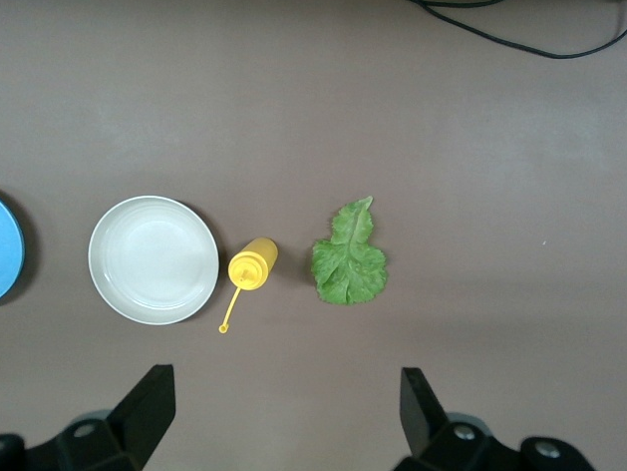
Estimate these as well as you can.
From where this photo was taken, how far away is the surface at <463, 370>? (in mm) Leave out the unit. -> 621
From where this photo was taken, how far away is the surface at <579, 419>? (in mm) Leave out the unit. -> 627
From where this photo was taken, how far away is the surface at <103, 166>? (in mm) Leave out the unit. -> 589
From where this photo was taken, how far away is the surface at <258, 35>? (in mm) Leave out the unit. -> 557
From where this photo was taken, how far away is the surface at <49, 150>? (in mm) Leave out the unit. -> 588
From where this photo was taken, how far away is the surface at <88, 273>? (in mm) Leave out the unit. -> 612
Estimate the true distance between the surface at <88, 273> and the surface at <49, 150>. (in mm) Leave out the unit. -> 198
